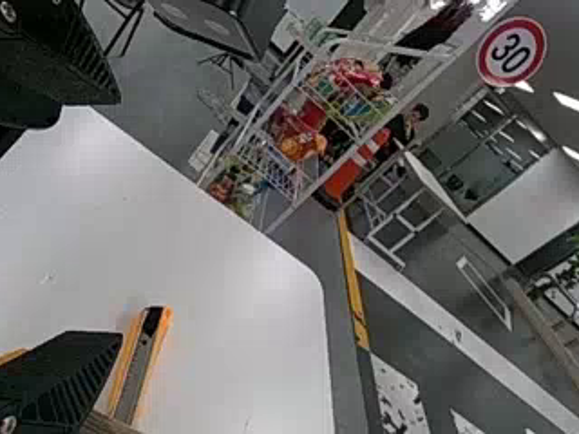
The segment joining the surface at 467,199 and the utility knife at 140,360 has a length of six hundred sixty-nine centimetres.
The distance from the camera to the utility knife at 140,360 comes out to thirty-six centimetres.
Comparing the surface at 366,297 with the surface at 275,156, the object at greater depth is the surface at 366,297.
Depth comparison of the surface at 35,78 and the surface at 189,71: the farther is the surface at 189,71.
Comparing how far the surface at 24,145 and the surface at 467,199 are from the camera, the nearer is the surface at 24,145.
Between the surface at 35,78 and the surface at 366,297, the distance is two hundred seventy-three centimetres.
